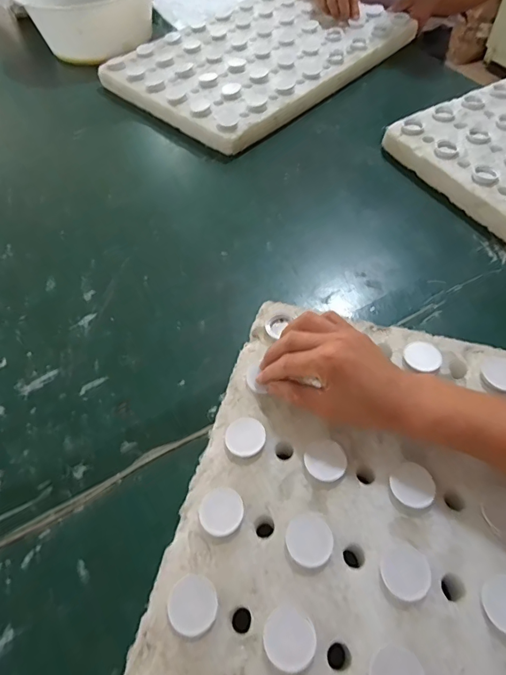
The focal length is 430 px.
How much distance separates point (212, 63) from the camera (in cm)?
77.4

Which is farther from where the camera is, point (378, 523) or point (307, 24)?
point (307, 24)

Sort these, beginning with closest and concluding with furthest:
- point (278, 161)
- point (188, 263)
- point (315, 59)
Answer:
point (188, 263), point (278, 161), point (315, 59)

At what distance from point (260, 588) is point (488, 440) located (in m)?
0.20

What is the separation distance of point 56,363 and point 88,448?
0.365 feet

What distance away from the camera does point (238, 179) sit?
635 millimetres

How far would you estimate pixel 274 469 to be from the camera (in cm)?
36.6

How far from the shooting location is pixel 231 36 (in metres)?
0.84

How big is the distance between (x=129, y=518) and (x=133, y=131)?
623 mm

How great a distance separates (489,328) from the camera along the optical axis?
0.48 meters

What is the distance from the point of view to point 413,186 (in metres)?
0.62

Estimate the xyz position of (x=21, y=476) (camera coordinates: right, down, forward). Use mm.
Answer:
(-217, 129, 412)

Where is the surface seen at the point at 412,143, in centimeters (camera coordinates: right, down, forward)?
(23.6, -28.7, 61.0)

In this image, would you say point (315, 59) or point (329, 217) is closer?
point (329, 217)

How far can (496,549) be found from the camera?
32.7 centimetres

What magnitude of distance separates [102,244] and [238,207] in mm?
196

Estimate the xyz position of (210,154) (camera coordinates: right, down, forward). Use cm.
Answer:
(-6.9, -29.9, 67.6)

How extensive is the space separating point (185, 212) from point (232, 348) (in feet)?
0.80

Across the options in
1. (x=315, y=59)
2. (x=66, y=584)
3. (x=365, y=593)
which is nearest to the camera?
(x=365, y=593)

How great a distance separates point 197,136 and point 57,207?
0.25m

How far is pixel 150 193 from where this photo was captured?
0.64 metres

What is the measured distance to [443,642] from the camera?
301mm

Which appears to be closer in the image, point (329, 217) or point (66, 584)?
point (66, 584)
